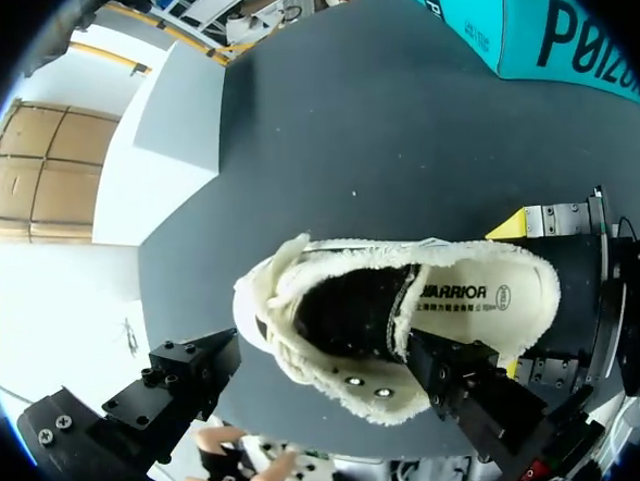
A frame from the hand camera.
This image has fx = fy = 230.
Q: am i right that the point at (487, 162) is further from camera than the point at (185, 98)
Return a boolean.
A: false
Q: Who is nearer to the camera, the point at (377, 394) or the point at (323, 70)?
A: the point at (377, 394)
Q: Which lies at a shorter distance from the camera: the point at (333, 208) or the point at (253, 127)?
A: the point at (333, 208)
Q: how far is the point at (377, 394) from the point at (487, 162) in real life
A: ~193 mm
Q: I want to know how far the point at (190, 156) is from the camera.
A: ~259 mm
Q: What's the length of the vector from the point at (185, 98) to the point at (253, 127)?
A: ~132 mm
